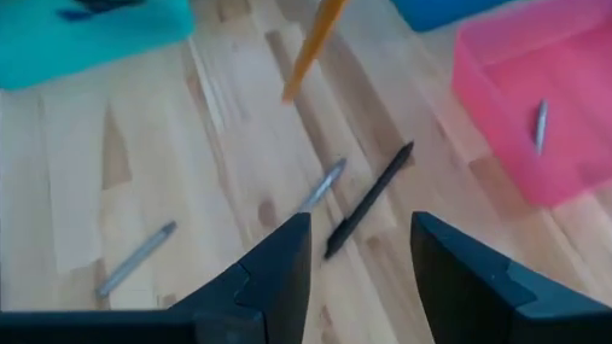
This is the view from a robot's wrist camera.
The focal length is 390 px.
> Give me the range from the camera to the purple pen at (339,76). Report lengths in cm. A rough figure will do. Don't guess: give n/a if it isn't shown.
n/a
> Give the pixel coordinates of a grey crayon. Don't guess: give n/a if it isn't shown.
(321,186)
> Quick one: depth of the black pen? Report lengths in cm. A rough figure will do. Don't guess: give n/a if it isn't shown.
about 37 centimeters
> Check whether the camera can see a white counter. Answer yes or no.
no
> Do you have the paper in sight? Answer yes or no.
no
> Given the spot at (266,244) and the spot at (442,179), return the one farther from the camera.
the spot at (442,179)
